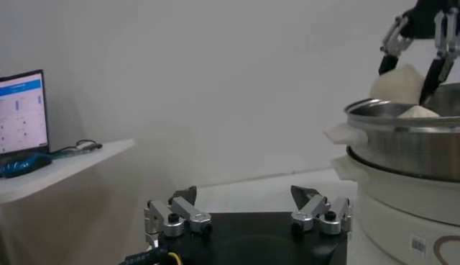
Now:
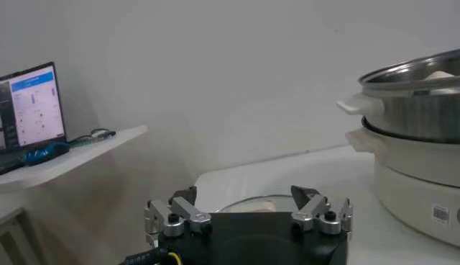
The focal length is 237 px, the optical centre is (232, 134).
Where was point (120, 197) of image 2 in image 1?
[101, 211]
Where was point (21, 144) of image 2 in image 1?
[0, 151]
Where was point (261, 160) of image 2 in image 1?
[248, 179]
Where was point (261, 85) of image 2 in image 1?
[252, 105]
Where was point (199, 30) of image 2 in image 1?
[193, 49]
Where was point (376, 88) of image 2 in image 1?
[360, 120]
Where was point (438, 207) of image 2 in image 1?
[416, 239]
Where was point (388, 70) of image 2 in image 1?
[371, 101]
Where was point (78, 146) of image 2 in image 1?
[62, 158]
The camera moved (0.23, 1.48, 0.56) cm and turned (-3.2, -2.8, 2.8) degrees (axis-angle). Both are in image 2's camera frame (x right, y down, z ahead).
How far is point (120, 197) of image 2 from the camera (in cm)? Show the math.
Same point in image 1: (101, 211)
Lens distortion: small
With the camera's turn undone = (101, 211) rotated by (3.2, 2.8, -2.8) degrees = (121, 201)
Parallax in y = 201 − 197 = 4 px, too small to triangulate
Depth by eye ≈ 88.0 cm
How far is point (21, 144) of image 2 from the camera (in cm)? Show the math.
Same point in image 1: (0, 151)
Lens distortion: small
With the camera's turn undone = (0, 151) rotated by (3.2, 2.8, -2.8) degrees = (23, 148)
Parallax in y = 148 − 144 = 4 px, too small to triangulate
Depth by eye ≈ 74.5 cm
